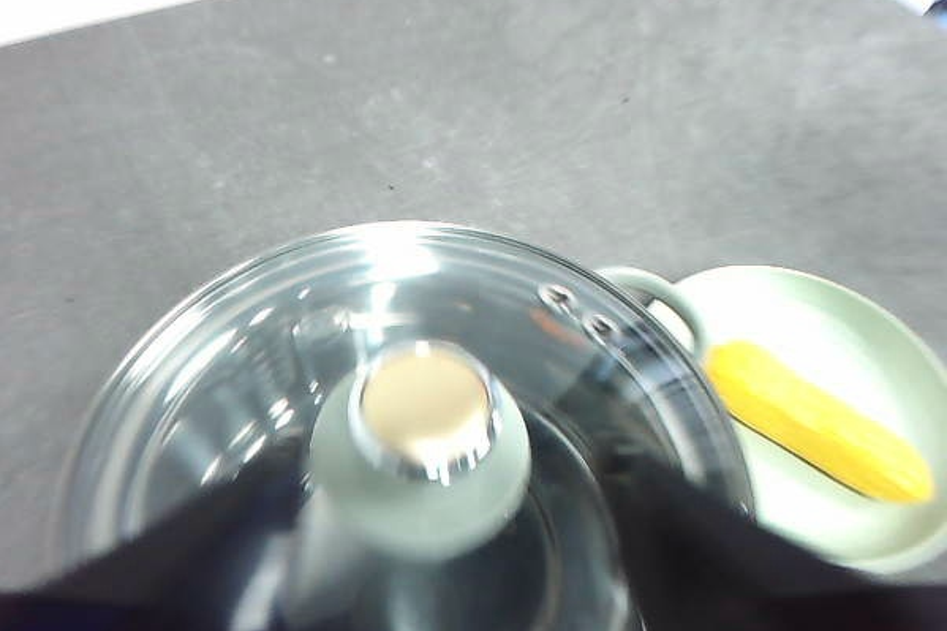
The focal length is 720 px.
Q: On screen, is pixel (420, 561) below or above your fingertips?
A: Below.
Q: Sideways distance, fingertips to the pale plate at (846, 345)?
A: Right: 260 mm.
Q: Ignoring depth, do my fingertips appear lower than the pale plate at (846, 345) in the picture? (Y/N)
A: Y.
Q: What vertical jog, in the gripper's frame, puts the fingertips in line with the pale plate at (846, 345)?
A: Down: 119 mm.
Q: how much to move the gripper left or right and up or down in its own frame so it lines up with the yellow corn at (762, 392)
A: Right: 175 mm and down: 116 mm.
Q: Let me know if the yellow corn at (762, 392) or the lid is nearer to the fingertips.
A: The lid.
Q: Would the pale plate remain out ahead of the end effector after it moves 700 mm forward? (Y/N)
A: N.
